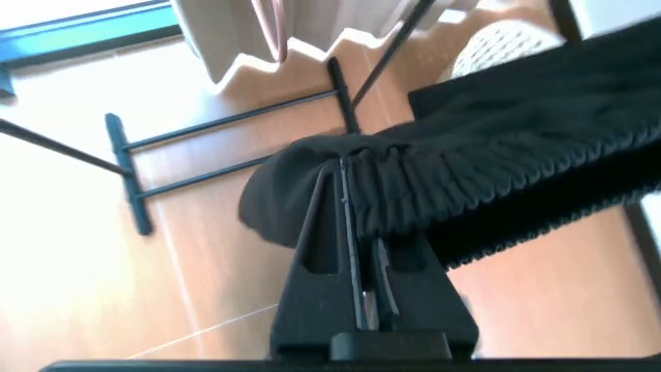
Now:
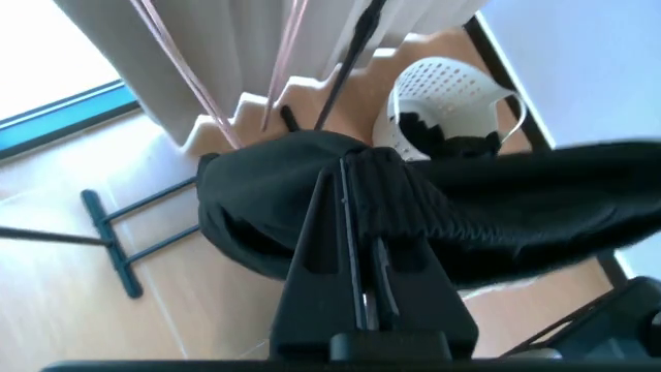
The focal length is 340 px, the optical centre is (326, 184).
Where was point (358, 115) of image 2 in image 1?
[411, 80]
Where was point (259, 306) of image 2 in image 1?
[272, 267]
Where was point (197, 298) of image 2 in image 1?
[209, 246]
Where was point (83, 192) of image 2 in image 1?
[106, 115]
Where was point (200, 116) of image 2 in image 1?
[241, 56]
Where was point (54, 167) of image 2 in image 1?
[81, 83]
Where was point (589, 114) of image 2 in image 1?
out of view
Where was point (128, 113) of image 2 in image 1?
[166, 38]
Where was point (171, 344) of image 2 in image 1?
[176, 290]
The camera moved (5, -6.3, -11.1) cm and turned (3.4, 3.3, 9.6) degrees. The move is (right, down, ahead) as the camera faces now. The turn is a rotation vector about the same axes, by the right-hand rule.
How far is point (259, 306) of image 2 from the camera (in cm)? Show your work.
Same point in image 1: (272, 267)
Lens distortion: small
Without the rotation = (272, 267) rotated by (-3.4, -3.3, -9.6) degrees = (267, 299)
Parallax in x = 267 − 259 = 8 px, too small to triangulate
Estimated depth ≈ 124.6 cm
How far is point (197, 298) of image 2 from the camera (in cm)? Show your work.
Same point in image 1: (209, 246)
Lens distortion: small
Without the rotation = (209, 246) rotated by (-3.4, -3.3, -9.6) degrees = (199, 290)
Parallax in y = 290 − 298 = -8 px, too small to triangulate
Estimated depth ≈ 120.7 cm
